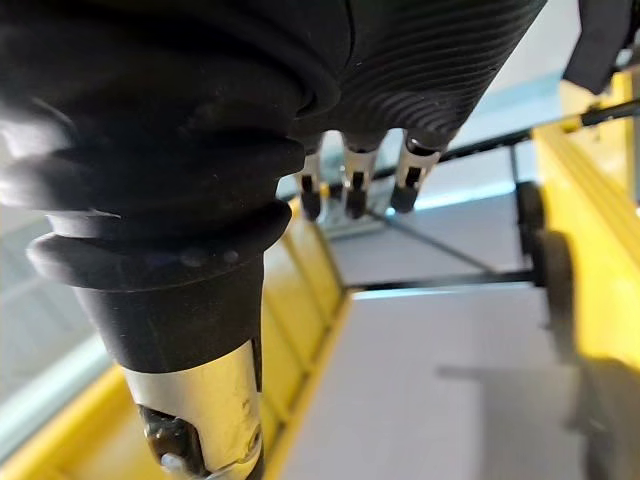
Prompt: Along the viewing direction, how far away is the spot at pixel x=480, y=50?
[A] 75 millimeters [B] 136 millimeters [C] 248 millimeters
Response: [A]

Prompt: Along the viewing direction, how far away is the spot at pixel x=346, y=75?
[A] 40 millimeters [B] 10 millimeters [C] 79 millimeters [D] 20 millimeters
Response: [C]

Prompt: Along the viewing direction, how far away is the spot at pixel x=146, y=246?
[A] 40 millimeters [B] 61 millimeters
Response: [B]

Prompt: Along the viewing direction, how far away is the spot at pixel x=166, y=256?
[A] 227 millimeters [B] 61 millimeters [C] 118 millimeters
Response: [B]

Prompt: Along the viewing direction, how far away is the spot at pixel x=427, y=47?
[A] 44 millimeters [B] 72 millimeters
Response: [B]

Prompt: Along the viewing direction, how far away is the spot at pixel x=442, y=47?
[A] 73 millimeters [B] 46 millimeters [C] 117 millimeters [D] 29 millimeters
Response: [A]

